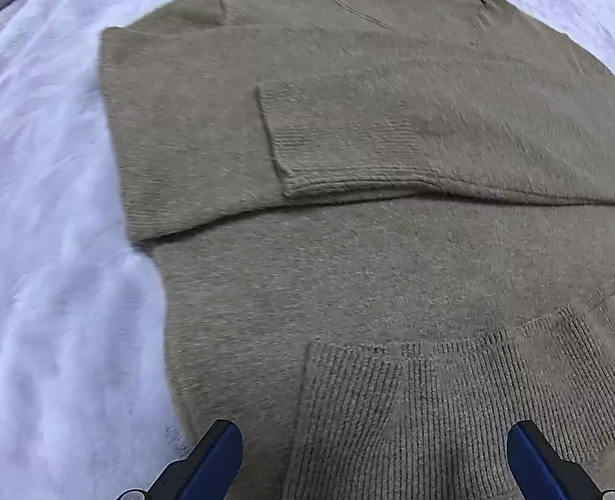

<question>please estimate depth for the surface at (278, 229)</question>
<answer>17.3 centimetres</answer>
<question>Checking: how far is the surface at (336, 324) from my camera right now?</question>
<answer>16.0 centimetres</answer>
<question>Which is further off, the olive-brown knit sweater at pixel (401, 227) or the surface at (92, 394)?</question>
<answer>the olive-brown knit sweater at pixel (401, 227)</answer>
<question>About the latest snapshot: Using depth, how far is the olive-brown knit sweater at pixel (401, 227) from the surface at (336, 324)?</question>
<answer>6.1 centimetres</answer>
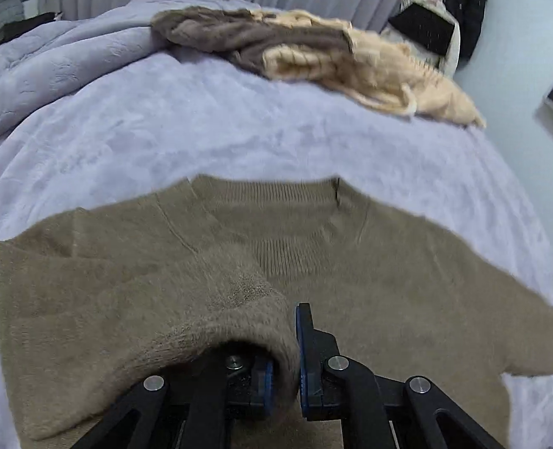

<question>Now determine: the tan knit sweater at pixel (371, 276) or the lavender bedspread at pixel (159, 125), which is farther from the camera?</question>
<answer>the lavender bedspread</answer>
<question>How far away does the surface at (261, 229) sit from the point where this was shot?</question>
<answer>20.5 centimetres</answer>
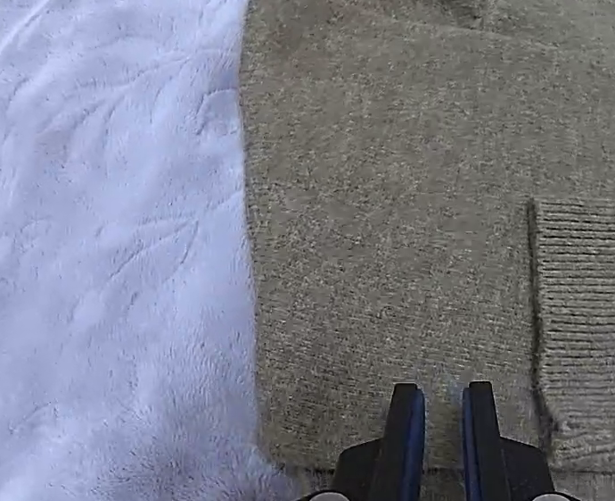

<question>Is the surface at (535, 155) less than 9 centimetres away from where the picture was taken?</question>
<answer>no</answer>
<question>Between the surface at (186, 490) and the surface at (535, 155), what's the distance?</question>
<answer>14.5 centimetres</answer>
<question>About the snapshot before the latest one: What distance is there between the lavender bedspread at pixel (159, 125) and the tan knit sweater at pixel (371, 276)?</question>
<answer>26.7 centimetres</answer>
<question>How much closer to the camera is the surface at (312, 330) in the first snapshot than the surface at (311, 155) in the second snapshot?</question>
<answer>10.6 centimetres</answer>
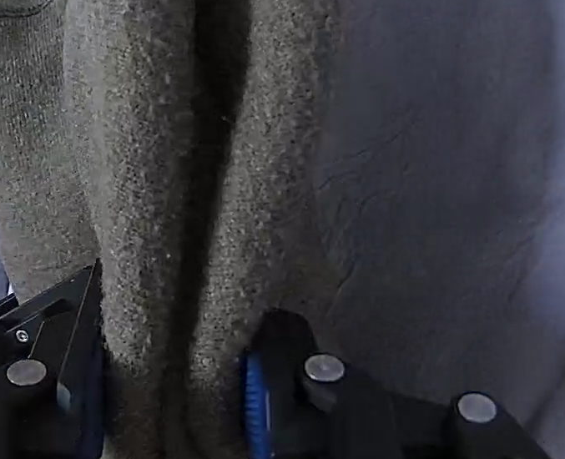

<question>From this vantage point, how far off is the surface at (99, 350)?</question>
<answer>9.0 centimetres</answer>
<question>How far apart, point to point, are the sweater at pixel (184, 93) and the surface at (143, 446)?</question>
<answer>7.0 centimetres</answer>
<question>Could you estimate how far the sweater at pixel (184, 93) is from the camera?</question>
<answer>8.2 centimetres</answer>
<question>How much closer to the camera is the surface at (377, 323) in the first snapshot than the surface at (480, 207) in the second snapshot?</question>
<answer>14.3 centimetres</answer>
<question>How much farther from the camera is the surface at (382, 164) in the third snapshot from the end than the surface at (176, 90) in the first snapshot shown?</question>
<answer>9.9 centimetres</answer>
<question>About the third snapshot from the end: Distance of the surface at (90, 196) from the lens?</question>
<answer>18.8 centimetres</answer>
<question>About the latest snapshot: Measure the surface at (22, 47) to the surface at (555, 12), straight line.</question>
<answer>15.7 centimetres</answer>
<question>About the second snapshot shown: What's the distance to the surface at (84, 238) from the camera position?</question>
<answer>16.2 centimetres</answer>
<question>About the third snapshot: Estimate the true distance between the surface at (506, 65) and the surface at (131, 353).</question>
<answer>15.0 centimetres</answer>
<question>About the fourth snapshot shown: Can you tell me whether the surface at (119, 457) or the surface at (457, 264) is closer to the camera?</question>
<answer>the surface at (119, 457)</answer>
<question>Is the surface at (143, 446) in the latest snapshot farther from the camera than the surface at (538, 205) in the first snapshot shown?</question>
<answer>no</answer>
